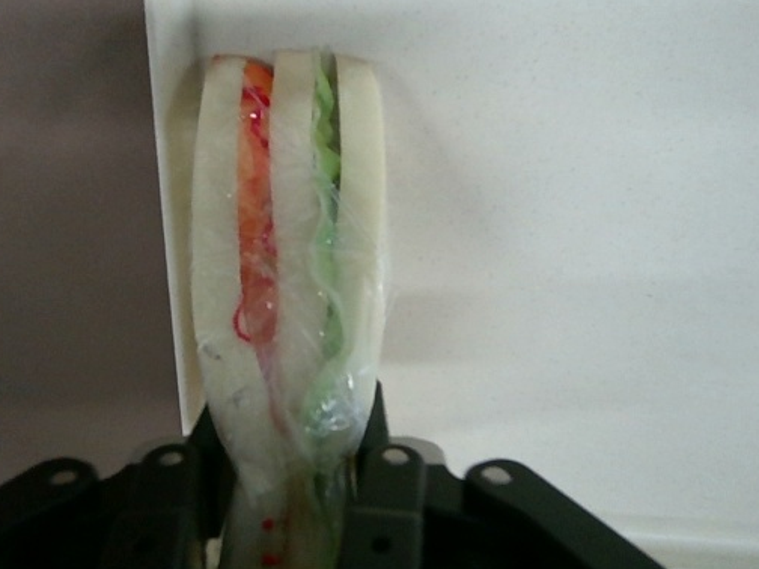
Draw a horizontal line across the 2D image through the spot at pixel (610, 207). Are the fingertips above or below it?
Below

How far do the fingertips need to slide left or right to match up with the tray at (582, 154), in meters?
Right by 0.087 m

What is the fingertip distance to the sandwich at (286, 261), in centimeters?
5.3 cm

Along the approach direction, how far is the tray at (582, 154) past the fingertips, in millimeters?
31 mm

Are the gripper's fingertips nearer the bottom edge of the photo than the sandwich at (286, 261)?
Yes

